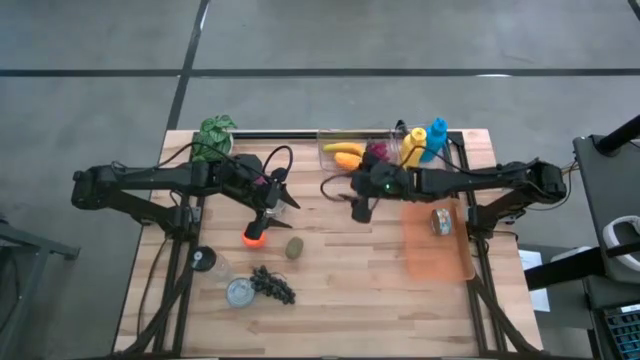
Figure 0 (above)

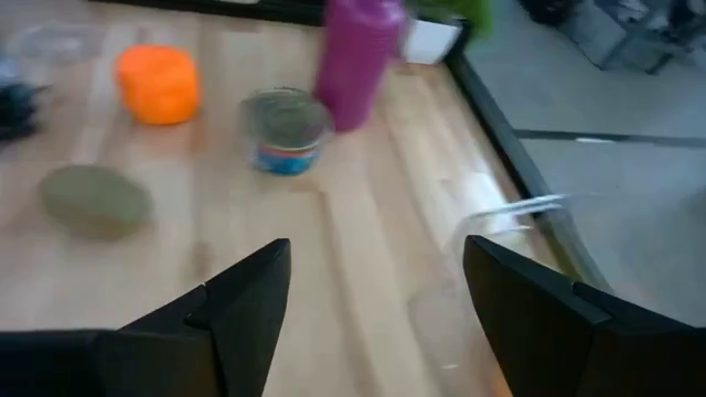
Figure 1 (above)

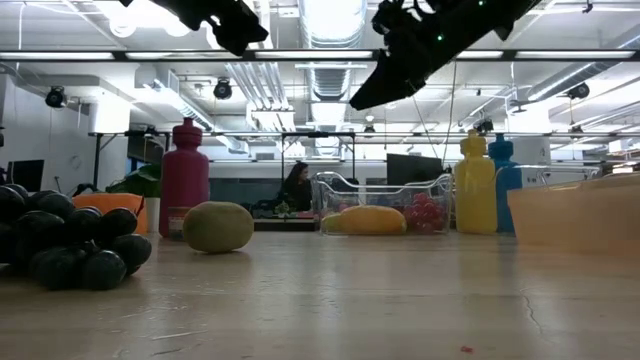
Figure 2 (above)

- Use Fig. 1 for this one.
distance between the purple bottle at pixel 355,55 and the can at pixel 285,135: 97 mm
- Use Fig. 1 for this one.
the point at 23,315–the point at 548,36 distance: 3432 mm
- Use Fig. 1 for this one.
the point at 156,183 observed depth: 313 mm
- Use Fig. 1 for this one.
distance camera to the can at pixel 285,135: 329 mm
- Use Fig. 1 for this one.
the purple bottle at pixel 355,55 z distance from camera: 328 mm
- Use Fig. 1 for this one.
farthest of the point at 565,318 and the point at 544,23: the point at 544,23
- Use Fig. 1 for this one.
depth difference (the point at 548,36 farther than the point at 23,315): 2604 mm
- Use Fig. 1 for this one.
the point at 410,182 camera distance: 389 mm
